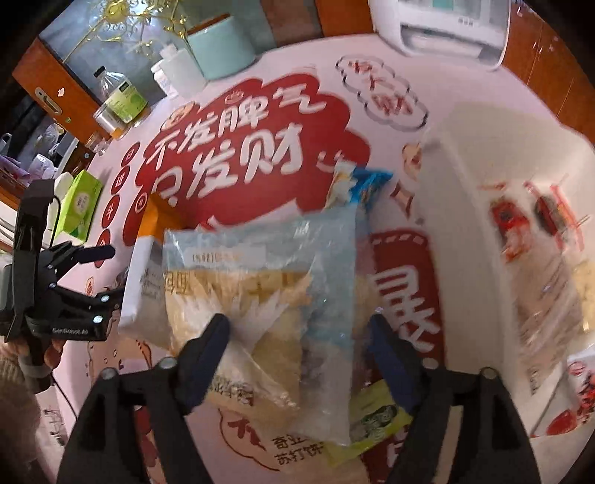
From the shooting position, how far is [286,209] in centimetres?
19.2

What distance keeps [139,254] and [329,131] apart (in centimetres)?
21.3

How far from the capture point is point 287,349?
102mm

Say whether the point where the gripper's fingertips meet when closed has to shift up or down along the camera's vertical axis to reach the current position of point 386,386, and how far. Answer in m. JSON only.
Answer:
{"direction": "down", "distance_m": 0.045}

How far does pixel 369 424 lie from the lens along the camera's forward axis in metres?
0.105

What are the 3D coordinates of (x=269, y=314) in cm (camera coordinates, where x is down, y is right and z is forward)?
(2.7, -1.3, 10.2)

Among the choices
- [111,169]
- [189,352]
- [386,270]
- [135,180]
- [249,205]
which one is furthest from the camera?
[111,169]

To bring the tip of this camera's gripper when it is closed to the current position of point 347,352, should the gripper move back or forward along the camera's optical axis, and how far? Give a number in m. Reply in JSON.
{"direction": "back", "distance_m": 0.030}

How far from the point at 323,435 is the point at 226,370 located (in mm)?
67

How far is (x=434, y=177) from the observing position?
0.368 ft

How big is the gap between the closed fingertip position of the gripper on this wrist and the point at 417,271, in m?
0.093

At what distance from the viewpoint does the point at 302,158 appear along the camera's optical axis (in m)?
0.207

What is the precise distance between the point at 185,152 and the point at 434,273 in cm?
32.0

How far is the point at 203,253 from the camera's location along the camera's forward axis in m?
0.124

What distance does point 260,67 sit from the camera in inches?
12.23

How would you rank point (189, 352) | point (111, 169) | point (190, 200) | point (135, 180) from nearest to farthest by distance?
point (189, 352) → point (190, 200) → point (135, 180) → point (111, 169)

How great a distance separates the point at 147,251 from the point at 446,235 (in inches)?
8.23

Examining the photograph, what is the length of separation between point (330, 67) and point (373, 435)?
43.5 centimetres

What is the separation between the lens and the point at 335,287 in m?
0.099

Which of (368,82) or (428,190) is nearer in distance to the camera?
(428,190)

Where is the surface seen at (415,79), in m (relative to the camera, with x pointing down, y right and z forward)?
(-0.252, 0.169, 0.218)

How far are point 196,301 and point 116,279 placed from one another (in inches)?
7.90

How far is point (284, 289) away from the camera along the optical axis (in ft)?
0.328

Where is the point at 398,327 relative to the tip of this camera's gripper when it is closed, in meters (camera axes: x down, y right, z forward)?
(0.013, 0.068, 0.013)

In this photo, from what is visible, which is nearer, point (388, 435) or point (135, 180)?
point (388, 435)

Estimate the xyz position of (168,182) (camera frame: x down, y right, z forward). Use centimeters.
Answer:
(-9.6, -16.8, 24.9)
